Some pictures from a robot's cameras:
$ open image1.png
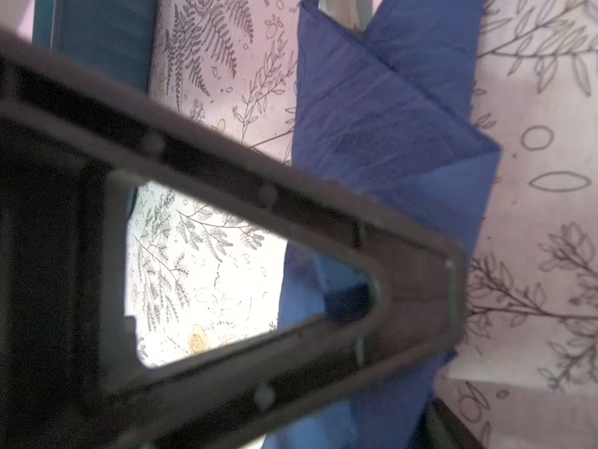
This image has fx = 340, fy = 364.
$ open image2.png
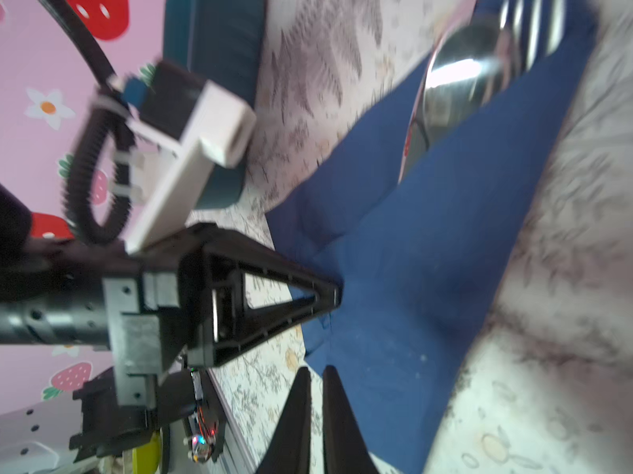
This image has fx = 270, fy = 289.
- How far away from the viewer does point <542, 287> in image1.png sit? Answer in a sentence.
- Point <542, 287> in image1.png lies at roughly 7.8 cm from the camera.
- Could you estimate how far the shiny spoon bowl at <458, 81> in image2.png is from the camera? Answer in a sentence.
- The depth of the shiny spoon bowl at <458, 81> in image2.png is 11.2 cm.
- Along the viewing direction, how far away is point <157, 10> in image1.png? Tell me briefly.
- The depth of point <157, 10> in image1.png is 27.9 cm.
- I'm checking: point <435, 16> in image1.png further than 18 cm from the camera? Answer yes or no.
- No.
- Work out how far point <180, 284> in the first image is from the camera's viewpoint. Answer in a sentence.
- The camera is separated from point <180, 284> in the first image by 22.5 cm.
